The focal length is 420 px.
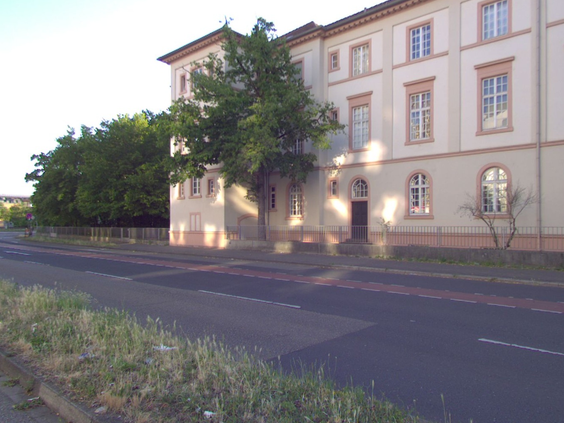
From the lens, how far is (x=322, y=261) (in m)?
18.0

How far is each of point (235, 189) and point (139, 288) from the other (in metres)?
16.3

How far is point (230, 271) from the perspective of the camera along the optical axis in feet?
48.4

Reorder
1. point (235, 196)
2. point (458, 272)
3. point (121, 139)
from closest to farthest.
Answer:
point (458, 272)
point (235, 196)
point (121, 139)

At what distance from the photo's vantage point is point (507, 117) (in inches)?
744

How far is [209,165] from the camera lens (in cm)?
2629

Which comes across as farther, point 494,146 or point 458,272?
point 494,146

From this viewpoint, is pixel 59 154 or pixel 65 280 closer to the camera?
pixel 65 280

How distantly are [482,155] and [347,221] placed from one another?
787 cm

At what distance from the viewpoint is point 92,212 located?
3387cm

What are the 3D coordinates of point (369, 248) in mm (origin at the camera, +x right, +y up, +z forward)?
(3852, -1605, 18445)

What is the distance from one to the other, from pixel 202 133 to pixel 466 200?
1360 centimetres

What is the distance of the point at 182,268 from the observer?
15.5 m

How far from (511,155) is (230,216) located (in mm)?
15200

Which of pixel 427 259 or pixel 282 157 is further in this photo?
pixel 282 157

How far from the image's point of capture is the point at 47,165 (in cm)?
4257

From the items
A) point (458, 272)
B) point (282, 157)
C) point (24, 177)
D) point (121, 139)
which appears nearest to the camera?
point (458, 272)

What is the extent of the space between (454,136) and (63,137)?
36.5 metres

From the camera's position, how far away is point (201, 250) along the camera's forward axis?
1007 inches

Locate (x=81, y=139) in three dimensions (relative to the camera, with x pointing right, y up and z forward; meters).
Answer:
(-19.24, 6.77, 40.31)

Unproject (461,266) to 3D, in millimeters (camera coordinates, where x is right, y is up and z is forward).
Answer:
(6514, -1926, 15238)

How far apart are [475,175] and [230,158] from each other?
12.0 m

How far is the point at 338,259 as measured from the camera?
18591 mm
